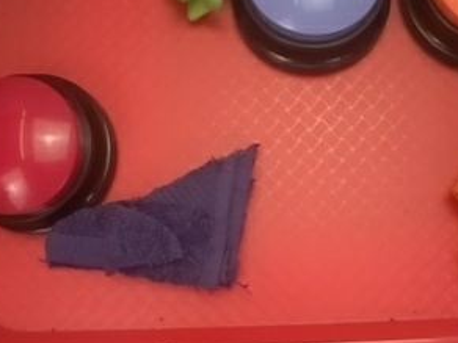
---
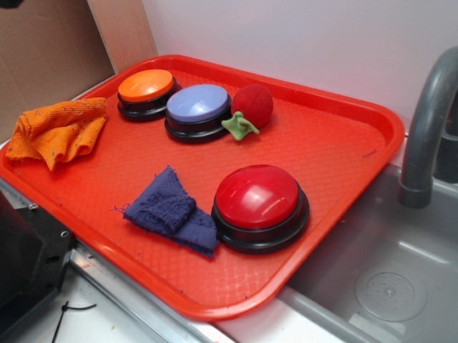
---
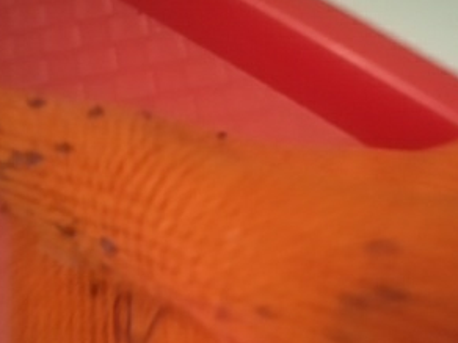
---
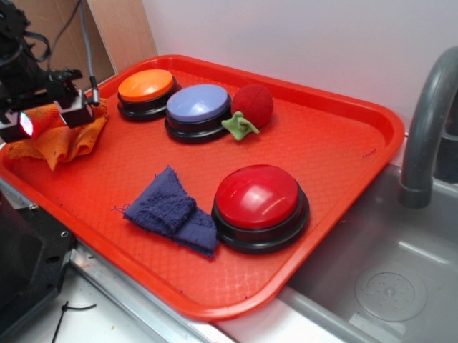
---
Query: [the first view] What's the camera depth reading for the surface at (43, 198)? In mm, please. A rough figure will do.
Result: 276
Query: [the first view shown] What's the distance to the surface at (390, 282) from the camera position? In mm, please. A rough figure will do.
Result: 271
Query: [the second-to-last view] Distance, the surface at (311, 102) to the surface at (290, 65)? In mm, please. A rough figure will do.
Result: 10
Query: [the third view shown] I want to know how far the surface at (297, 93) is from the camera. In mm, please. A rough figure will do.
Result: 120
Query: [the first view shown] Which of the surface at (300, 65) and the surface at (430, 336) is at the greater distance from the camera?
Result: surface at (300, 65)
